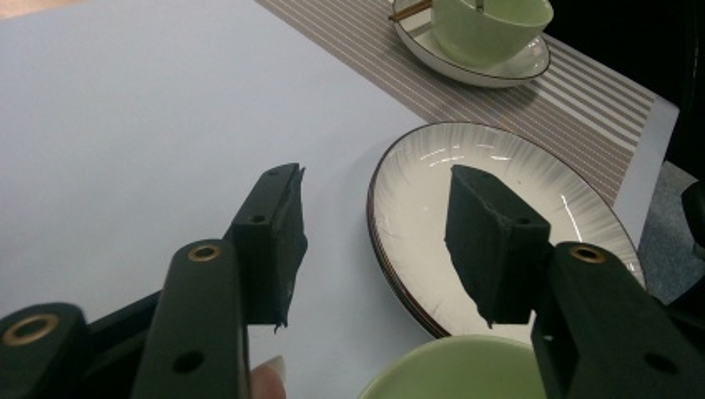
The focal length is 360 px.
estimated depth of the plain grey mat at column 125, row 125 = 25.4 centimeters.
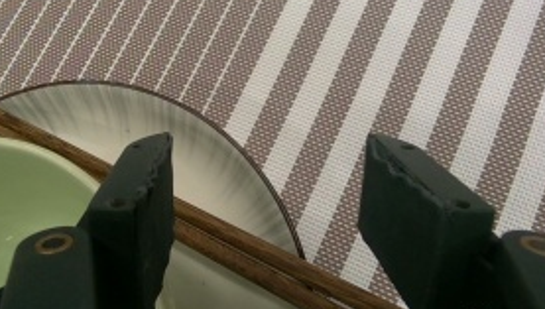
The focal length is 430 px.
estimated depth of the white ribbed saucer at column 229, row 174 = 16.0 centimeters.
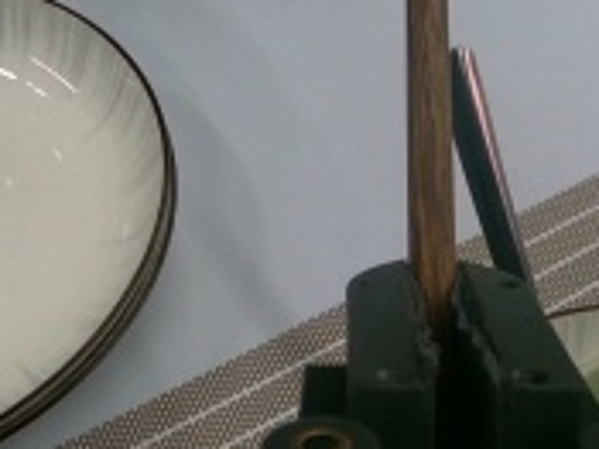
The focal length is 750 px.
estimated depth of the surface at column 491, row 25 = 33.0 centimeters.
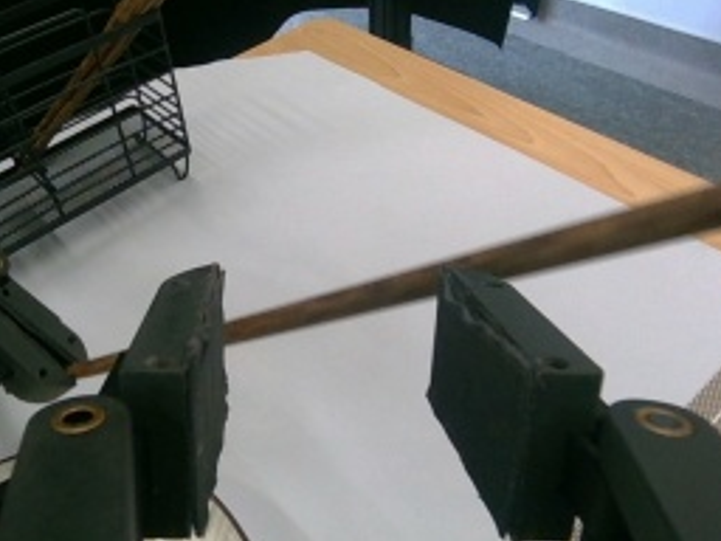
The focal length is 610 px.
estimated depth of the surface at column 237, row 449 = 29.9 centimeters.
